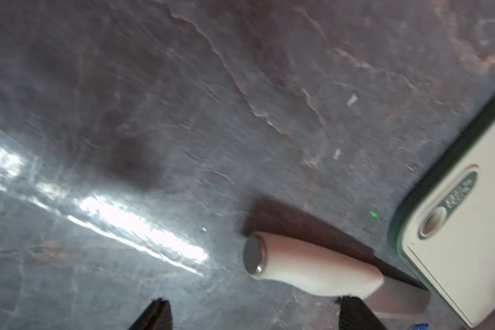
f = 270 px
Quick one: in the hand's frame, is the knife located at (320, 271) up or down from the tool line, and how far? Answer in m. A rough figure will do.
down: 0.04 m
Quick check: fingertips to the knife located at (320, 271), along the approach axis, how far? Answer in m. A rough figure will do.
around 0.05 m
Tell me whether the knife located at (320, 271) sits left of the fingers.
no
